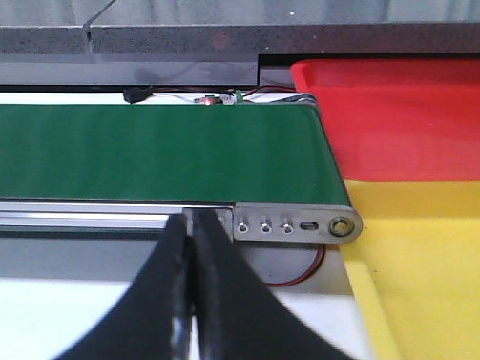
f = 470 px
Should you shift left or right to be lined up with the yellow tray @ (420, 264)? right
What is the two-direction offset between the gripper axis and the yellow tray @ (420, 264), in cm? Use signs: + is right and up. (16.5, -14.8)
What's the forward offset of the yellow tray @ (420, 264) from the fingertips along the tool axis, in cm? 18.9
